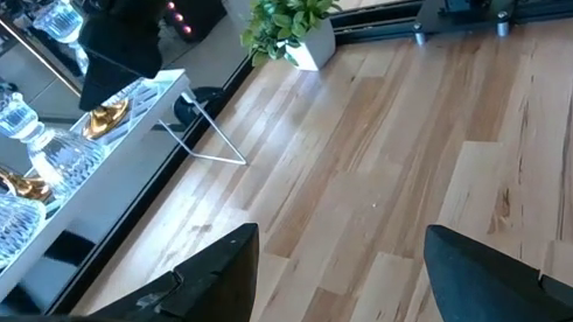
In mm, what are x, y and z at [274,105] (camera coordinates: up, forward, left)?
(87, 604, 17)

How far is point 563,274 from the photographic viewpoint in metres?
0.266

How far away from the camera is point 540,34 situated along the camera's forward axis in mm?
446

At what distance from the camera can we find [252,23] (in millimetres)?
569

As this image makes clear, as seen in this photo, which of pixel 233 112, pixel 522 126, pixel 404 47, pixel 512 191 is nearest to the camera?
pixel 512 191

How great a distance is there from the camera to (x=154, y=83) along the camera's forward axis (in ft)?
1.504

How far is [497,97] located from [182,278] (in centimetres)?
43.5

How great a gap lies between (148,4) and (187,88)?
120 mm

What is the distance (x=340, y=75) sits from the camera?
581 mm

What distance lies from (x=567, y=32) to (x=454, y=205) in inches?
10.71

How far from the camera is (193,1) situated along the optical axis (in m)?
3.455

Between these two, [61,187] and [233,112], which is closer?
[61,187]

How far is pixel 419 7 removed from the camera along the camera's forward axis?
0.585m

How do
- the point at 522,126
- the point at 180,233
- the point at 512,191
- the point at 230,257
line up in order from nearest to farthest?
1. the point at 230,257
2. the point at 512,191
3. the point at 522,126
4. the point at 180,233

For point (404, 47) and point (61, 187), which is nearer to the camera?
point (61, 187)

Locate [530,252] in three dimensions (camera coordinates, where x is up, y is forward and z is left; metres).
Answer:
(-0.073, 0.287, -0.196)

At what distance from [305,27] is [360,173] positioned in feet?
0.772

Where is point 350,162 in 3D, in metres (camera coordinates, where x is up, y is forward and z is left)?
(-0.002, 0.446, -0.077)

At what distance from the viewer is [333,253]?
1.219ft

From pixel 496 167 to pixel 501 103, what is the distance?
9.1 cm

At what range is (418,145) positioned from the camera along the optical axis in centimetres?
41.6

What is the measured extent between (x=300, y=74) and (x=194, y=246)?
0.328 meters

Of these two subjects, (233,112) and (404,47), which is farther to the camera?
(233,112)
